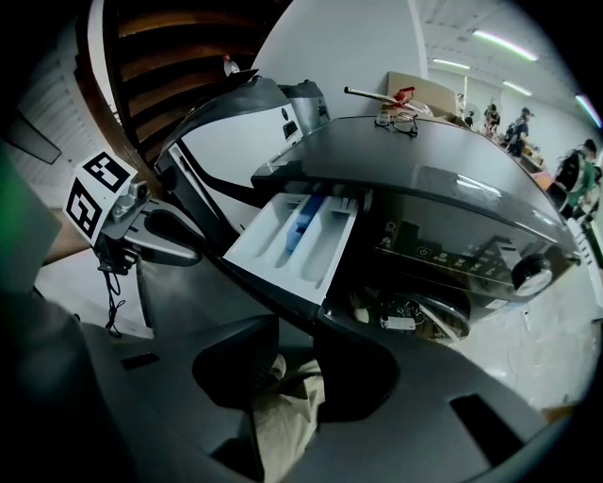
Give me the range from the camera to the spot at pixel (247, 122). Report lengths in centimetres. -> 33.4 centimeters
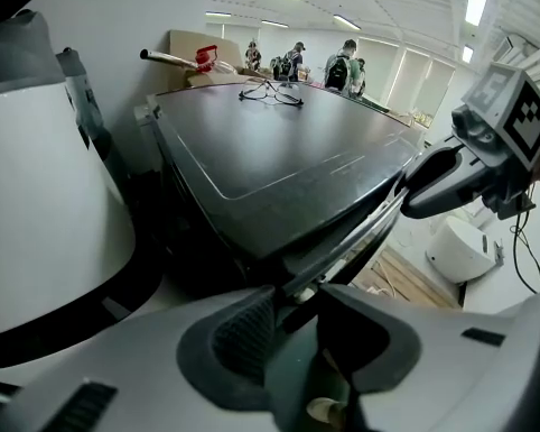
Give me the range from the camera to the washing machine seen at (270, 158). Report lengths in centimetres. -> 16.7 centimeters
